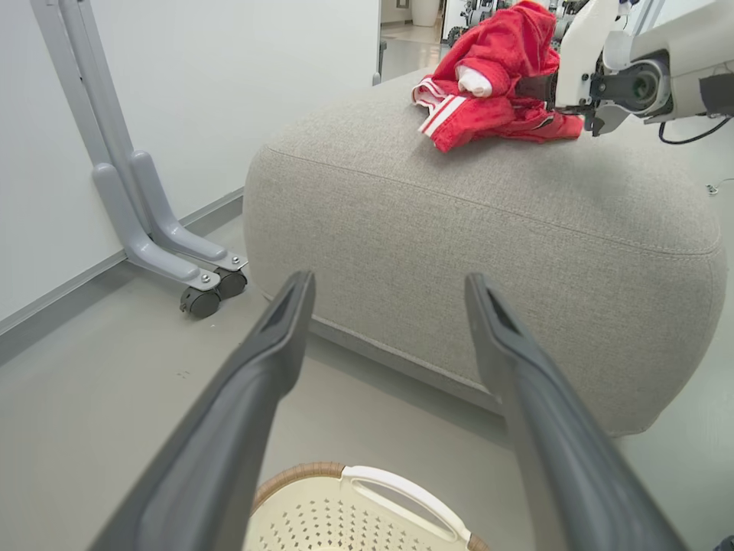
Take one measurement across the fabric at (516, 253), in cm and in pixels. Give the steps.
Real size ≈ 51.9 cm
Opposite edges: (245, 194), (722, 299)
Apparent size = √((722 − 245)² + (299 − 194)²) = 488 px
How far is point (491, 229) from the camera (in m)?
0.357
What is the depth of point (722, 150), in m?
1.574
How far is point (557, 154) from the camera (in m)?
0.399
